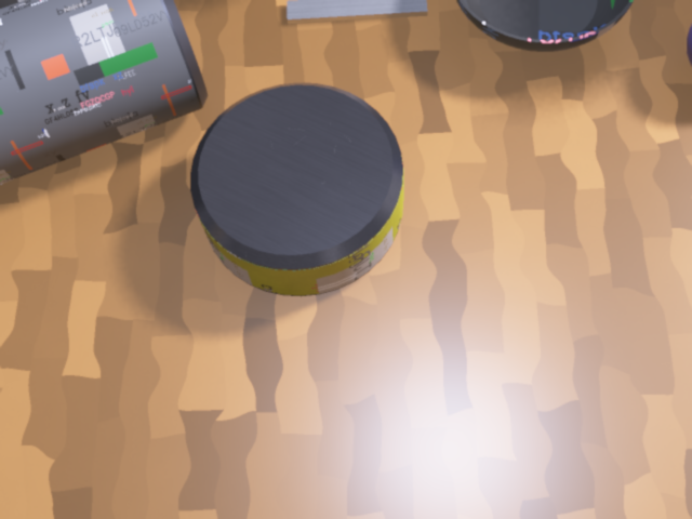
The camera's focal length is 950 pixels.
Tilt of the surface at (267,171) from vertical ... 90 deg
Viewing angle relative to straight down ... 25 deg
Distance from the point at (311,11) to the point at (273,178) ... 11.2 cm
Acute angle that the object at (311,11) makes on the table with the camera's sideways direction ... 2 deg
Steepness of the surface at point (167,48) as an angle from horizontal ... 45 deg
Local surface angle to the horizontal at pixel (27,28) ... 0 deg
